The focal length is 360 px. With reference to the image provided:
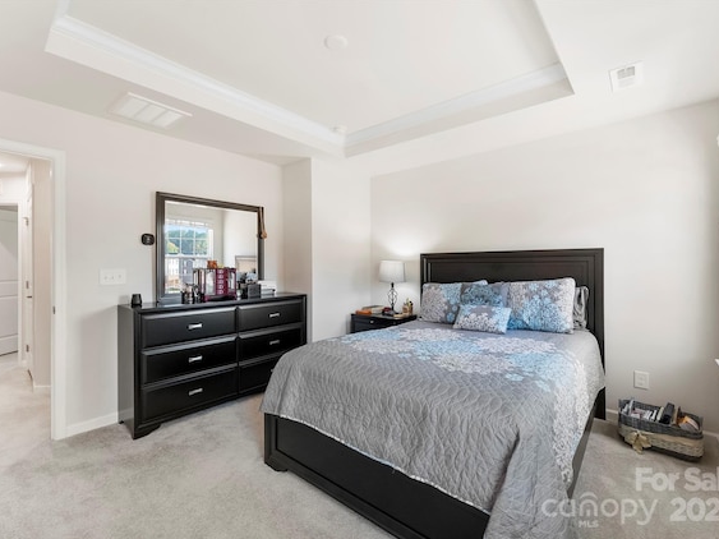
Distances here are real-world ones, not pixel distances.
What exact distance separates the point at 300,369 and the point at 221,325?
1.33m

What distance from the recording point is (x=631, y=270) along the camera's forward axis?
112 inches

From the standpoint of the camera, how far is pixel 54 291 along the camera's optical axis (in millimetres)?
2646

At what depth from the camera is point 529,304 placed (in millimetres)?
2877

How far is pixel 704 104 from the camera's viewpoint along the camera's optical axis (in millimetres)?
2567

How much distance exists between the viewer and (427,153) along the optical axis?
3.71m

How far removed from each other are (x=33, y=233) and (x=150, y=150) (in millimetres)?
1656

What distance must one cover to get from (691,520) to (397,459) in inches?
60.3

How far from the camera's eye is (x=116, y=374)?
294 centimetres

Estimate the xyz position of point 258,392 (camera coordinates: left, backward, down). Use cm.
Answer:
(96, -343, 117)

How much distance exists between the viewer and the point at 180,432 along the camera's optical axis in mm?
2710

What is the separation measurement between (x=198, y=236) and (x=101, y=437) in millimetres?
1760

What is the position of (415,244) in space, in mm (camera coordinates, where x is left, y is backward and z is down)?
(-647, -4162, -286)

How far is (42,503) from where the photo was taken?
74.6 inches

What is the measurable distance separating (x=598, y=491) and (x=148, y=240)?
3.61 meters

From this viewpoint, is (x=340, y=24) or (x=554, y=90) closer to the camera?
(x=340, y=24)

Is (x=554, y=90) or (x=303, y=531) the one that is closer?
(x=303, y=531)

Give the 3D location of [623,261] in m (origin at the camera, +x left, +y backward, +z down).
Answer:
(-2.09, -2.87, -0.07)

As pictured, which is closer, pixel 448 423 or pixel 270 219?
pixel 448 423

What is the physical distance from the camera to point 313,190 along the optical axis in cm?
386

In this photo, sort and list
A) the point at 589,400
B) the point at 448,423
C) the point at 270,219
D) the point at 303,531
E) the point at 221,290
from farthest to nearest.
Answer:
the point at 270,219 > the point at 221,290 > the point at 589,400 > the point at 303,531 > the point at 448,423

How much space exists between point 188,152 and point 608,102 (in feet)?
11.3

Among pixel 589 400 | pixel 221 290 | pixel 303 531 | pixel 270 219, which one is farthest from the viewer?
pixel 270 219
